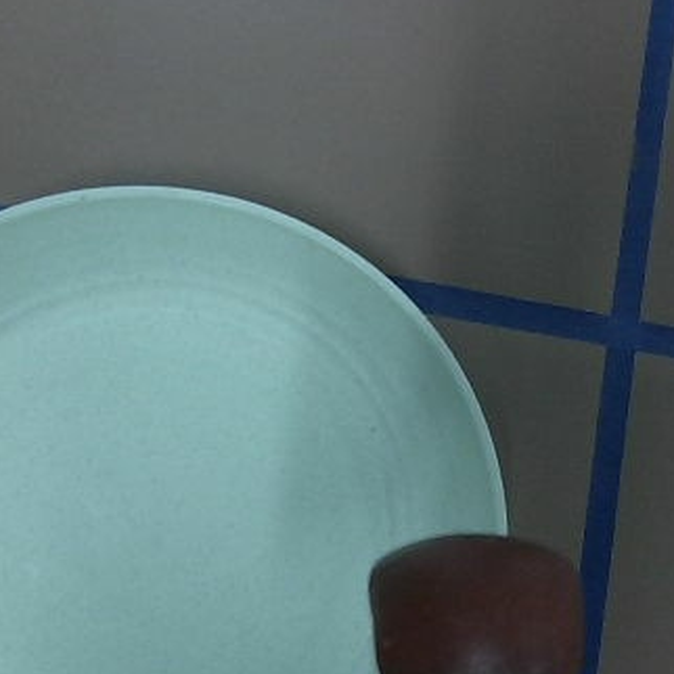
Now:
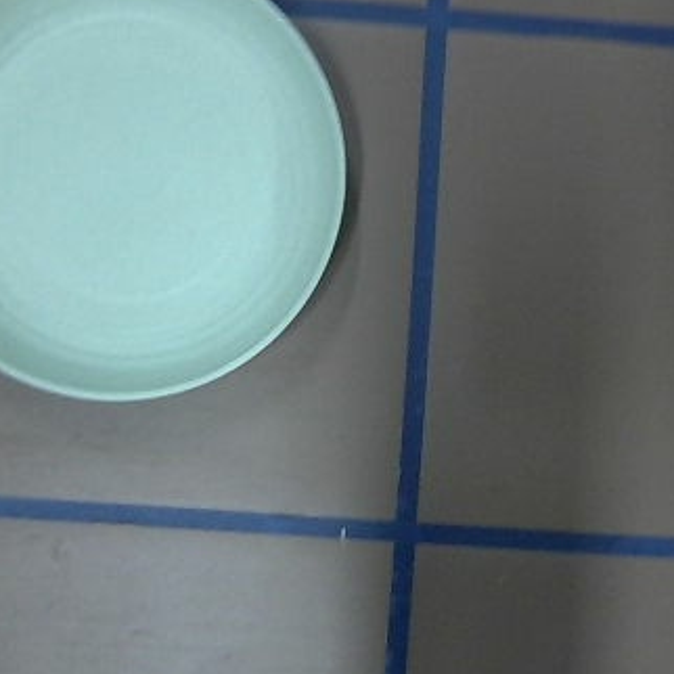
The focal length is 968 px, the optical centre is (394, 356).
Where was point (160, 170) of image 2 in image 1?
[208, 528]
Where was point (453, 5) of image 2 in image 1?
[644, 319]
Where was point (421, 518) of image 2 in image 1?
out of view
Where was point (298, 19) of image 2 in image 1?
[432, 319]
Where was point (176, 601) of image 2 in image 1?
out of view
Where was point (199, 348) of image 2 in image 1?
out of view
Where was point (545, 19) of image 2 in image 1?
out of view
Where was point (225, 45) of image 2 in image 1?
[327, 349]
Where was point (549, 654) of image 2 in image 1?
out of view
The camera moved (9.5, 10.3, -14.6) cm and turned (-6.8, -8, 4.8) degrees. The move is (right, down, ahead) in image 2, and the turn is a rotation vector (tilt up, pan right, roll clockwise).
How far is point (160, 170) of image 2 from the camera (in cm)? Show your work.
Match in image 1: (208, 528)
Lens distortion: small
Without the rotation = (208, 528) rotated by (6.8, 8, -4.8) degrees = (357, 418)
Parallax in y = 418 - 170 = 248 px
Pixels from centre = 418 - 356 = 62 px
Depth = (focal length × move down - pixels from centre × move ahead) / parallax = (968 × 10.3 - 62 × (-14.6)) / 248 = (9970.4 - (-905.2)) / 248 = 10875.6 / 248 = 43.9 cm
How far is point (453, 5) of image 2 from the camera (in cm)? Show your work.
Match in image 1: (644, 319)
Lens distortion: small
Without the rotation = (644, 319) rotated by (6.8, 8, -4.8) degrees = (790, 170)
Parallax in x = 790 - 453 = 337 px
Pixels from centre = 790 - 394 = 396 px
Depth = (focal length × move right - pixels from centre × move ahead) / parallax = (968 × 9.5 - 396 × (-14.6)) / 337 = (9196 - (-5781.6)) / 337 = 14977.6 / 337 = 44.4 cm
